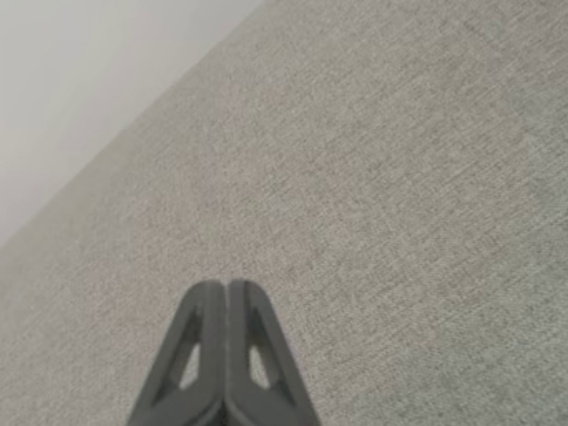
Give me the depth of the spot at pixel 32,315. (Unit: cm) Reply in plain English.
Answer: The distance from the camera to the spot at pixel 32,315 is 34.3 centimetres.
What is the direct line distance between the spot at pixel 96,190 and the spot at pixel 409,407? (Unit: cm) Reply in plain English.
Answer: The spot at pixel 96,190 and the spot at pixel 409,407 sit about 25.7 centimetres from each other.
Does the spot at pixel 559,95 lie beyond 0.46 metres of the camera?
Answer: nope
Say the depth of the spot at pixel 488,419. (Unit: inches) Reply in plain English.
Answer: The depth of the spot at pixel 488,419 is 6.7 inches.
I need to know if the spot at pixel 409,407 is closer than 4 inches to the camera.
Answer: nope
